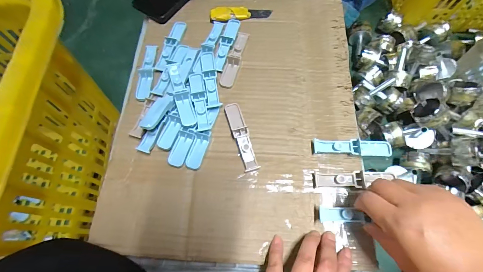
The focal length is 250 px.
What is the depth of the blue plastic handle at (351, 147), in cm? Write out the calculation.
Endpoints: (311, 145), (392, 149)
Actual size ≈ 10.6 cm
Apparent size = √((392 − 311)² + (149 − 145)²) = 81 px
Distance from the camera = focal length × actual size ÷ apparent size = 250 × 10.6 ÷ 81 = 32.7 cm
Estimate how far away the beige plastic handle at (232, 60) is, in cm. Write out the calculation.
Endpoints: (243, 32), (225, 88)
Actual size ≈ 8.9 cm
Apparent size = √((243 − 225)² + (88 − 32)²) = 59 px
Distance from the camera = focal length × actual size ÷ apparent size = 250 × 8.9 ÷ 59 = 37.7 cm
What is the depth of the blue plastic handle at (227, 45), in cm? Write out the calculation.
Endpoints: (237, 20), (216, 69)
Actual size ≈ 8.4 cm
Apparent size = √((237 − 216)² + (69 − 20)²) = 53 px
Distance from the camera = focal length × actual size ÷ apparent size = 250 × 8.4 ÷ 53 = 39.6 cm
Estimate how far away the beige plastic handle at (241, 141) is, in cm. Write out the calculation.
Endpoints: (230, 103), (252, 170)
Actual size ≈ 9.5 cm
Apparent size = √((252 − 230)² + (170 − 103)²) = 71 px
Distance from the camera = focal length × actual size ÷ apparent size = 250 × 9.5 ÷ 71 = 33.5 cm
